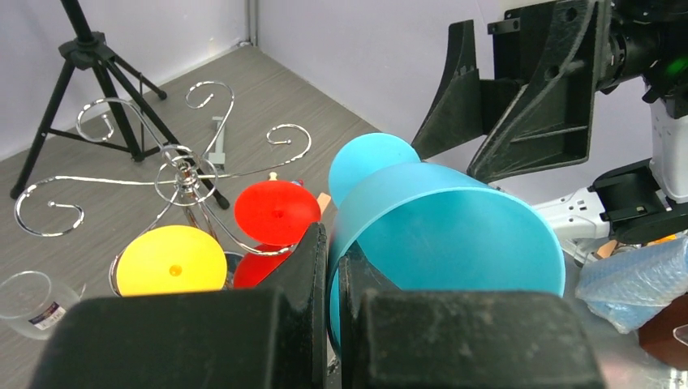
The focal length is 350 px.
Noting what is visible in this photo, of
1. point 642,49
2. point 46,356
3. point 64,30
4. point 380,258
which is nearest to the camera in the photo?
point 46,356

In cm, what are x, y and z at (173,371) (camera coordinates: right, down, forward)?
(-1.5, 1.5, 3.0)

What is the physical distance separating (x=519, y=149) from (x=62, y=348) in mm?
247

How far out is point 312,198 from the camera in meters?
0.326

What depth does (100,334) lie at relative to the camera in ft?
0.104

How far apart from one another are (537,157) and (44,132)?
26.96 inches

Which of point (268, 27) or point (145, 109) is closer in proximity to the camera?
point (145, 109)

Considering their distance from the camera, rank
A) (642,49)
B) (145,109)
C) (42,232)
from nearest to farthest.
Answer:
(642,49), (145,109), (42,232)

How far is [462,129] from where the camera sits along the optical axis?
0.306 metres

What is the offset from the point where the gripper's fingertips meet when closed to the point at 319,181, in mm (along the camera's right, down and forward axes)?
(-51, -49, 614)

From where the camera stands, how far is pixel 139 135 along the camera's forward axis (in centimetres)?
74.2

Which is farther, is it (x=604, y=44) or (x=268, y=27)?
(x=268, y=27)

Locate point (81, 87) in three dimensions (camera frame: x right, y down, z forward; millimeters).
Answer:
(-543, -222, 717)

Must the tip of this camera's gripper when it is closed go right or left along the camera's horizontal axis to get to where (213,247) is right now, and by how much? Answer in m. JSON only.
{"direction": "left", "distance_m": 0.102}

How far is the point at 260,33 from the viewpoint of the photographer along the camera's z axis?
0.993m

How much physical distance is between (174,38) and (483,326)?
971mm

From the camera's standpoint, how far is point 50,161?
26.38 inches

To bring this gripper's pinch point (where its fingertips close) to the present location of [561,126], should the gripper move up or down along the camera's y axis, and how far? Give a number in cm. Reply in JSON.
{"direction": "up", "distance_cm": 6.4}

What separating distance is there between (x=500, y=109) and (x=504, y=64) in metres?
0.036

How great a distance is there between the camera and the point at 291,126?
2.700ft

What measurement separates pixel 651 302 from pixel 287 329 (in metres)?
0.808

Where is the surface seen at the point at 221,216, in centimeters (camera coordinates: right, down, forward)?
(-23.5, 4.1, 66.9)

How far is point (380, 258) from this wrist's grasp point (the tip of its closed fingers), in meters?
0.035

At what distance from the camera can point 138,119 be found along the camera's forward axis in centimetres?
76.7

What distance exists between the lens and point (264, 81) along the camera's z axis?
918 millimetres

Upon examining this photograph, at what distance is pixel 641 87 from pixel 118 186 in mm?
935

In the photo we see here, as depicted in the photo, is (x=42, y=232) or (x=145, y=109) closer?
(x=145, y=109)
